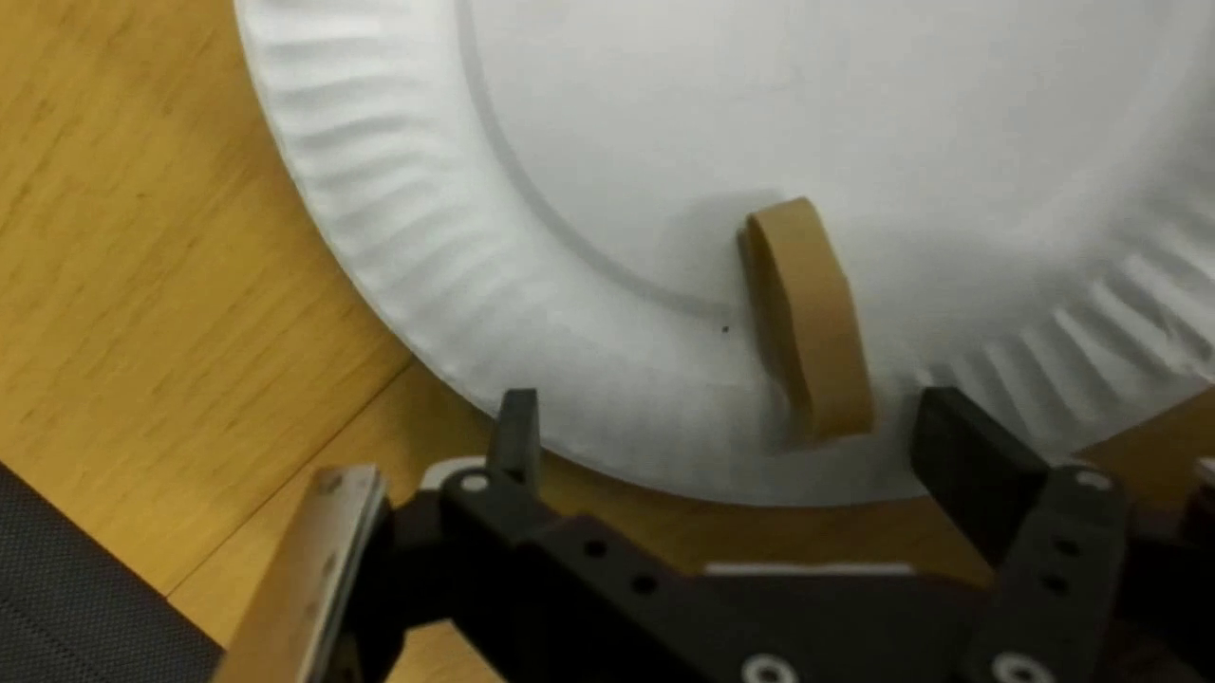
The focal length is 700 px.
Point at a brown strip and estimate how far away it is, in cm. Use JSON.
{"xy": [794, 273], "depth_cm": 14.5}
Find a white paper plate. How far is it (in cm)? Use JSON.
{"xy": [537, 145], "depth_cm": 16.1}
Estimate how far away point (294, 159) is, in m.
0.160
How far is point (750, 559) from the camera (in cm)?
19.8
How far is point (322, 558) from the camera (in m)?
0.096
